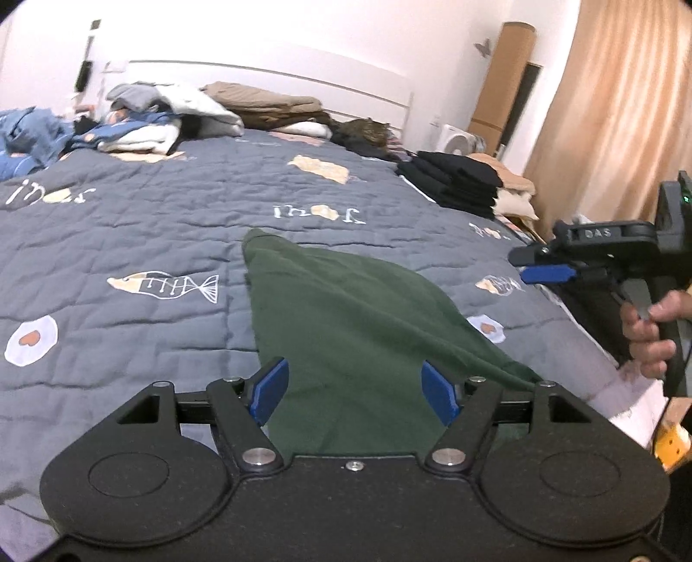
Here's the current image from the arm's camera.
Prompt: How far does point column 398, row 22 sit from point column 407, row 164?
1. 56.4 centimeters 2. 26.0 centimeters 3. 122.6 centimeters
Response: 3.

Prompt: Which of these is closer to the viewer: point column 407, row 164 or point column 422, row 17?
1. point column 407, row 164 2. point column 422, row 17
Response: 1.

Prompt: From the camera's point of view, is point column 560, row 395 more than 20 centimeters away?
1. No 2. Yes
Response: 1.

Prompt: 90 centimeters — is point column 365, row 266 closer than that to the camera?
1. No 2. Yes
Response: 2.

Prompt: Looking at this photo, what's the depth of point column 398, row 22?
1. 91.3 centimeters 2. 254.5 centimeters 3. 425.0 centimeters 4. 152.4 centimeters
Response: 4.

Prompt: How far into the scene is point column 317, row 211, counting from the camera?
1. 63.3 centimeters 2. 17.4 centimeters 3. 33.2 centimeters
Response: 1.

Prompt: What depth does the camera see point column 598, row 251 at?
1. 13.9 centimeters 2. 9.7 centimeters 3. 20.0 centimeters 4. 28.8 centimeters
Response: 3.

